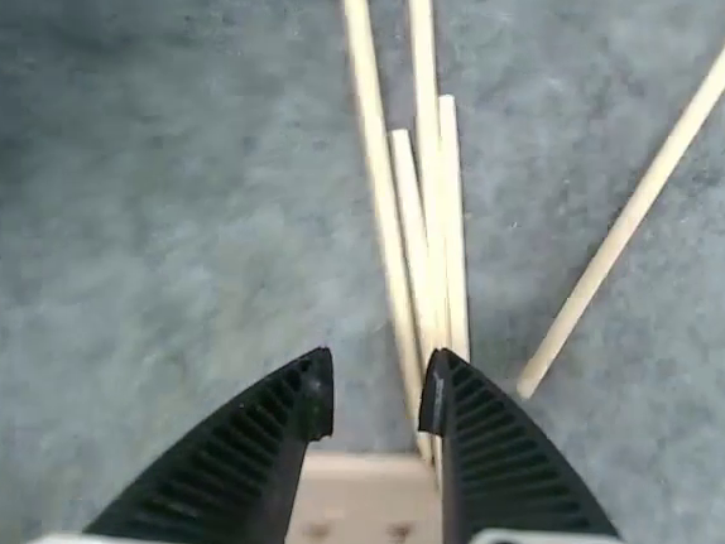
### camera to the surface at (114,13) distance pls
about 15.2 centimetres

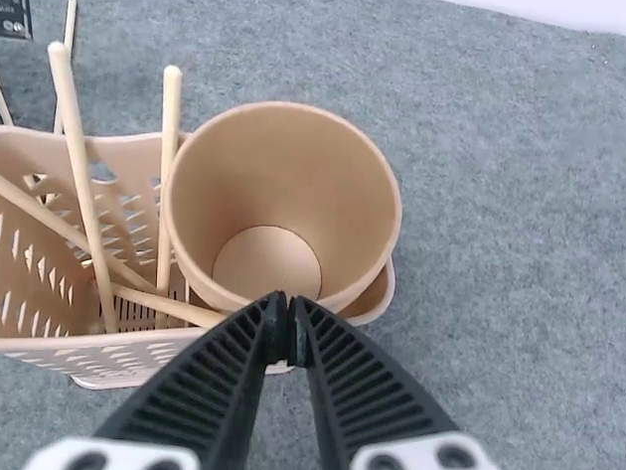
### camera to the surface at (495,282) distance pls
about 36.1 centimetres

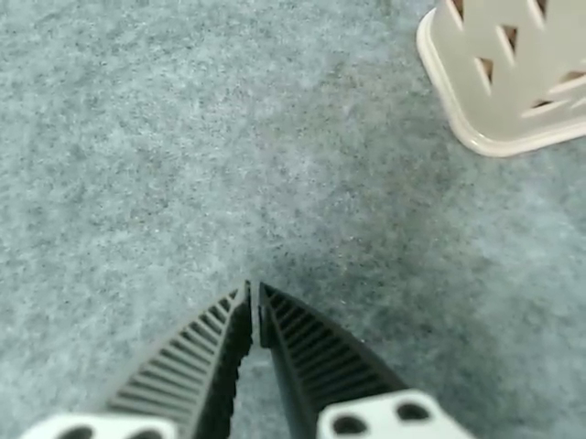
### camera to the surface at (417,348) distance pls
about 15.7 centimetres

